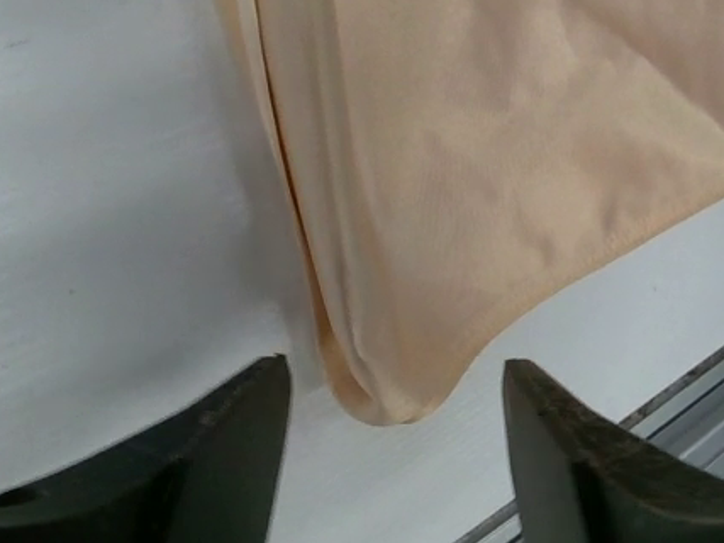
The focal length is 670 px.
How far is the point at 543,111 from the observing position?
9.08 inches

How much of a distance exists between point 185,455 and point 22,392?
11.1 centimetres

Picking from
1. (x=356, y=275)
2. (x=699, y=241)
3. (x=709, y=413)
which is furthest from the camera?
(x=709, y=413)

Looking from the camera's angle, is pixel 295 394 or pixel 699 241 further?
pixel 699 241

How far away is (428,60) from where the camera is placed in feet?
0.685

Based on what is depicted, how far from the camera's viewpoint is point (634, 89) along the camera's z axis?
9.72 inches

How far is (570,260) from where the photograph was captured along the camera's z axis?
0.819 feet

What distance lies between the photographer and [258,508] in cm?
12.5

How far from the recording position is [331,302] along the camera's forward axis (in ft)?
0.693

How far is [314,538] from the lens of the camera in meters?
0.225

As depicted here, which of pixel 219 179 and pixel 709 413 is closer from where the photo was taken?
pixel 219 179

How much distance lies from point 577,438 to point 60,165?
0.479 feet

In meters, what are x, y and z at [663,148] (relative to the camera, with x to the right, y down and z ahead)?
(0.121, -0.049, 0.258)

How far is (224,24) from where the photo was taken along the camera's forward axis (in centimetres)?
18.5

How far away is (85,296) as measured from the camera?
0.603 feet

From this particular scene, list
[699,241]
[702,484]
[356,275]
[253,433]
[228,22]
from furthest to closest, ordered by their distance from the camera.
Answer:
[699,241]
[356,275]
[228,22]
[253,433]
[702,484]

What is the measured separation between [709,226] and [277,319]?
0.196 m

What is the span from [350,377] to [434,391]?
3.4 cm

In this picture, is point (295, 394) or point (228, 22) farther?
point (295, 394)

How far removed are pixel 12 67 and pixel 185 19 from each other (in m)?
0.044

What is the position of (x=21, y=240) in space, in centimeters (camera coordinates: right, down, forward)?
(-8.6, -0.8, 17.5)

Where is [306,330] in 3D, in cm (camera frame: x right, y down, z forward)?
(-1.7, 1.9, 21.1)

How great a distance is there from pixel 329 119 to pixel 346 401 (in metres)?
0.090
